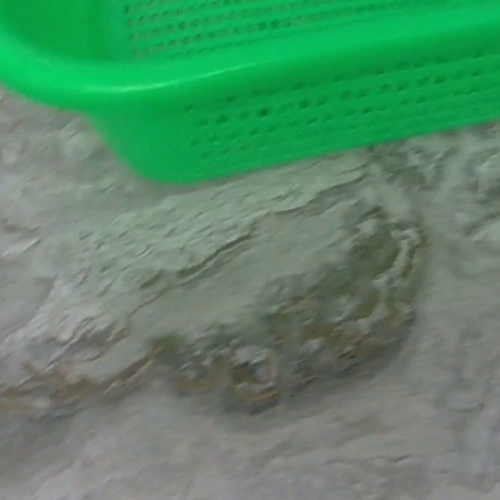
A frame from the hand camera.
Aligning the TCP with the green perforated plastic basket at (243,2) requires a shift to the left.
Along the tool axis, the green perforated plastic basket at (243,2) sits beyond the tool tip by 26.5 cm.
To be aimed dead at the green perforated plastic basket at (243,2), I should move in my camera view up.
